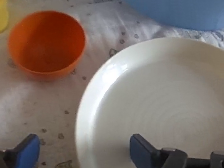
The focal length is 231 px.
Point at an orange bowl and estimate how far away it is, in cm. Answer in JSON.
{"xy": [46, 53], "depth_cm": 21.5}
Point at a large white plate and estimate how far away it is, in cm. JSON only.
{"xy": [174, 107], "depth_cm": 18.9}
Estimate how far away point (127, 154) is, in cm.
16.8
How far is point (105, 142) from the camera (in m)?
0.174
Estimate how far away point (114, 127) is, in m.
0.181
